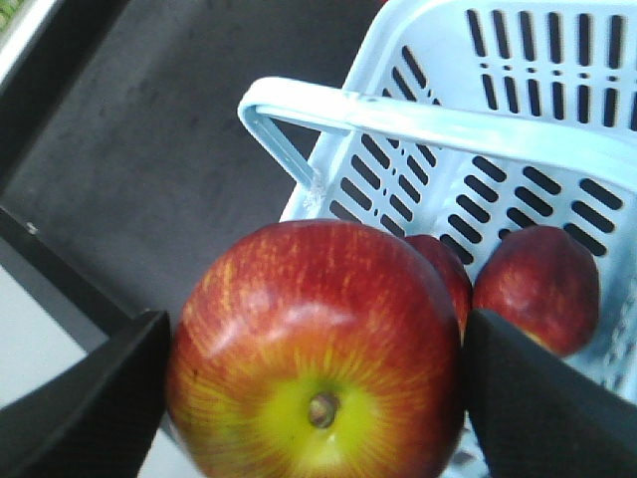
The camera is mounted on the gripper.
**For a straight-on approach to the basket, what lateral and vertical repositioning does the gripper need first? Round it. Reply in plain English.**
To face the basket head-on, the hand should translate 5 centimeters right and 5 centimeters up.

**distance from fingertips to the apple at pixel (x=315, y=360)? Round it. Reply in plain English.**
Straight-line range from the fingertips to the apple at pixel (x=315, y=360): 3 centimeters.

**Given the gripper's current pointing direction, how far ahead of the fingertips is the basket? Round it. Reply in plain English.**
Along where the gripper points, the separation between its tips and the basket is 5 centimeters.

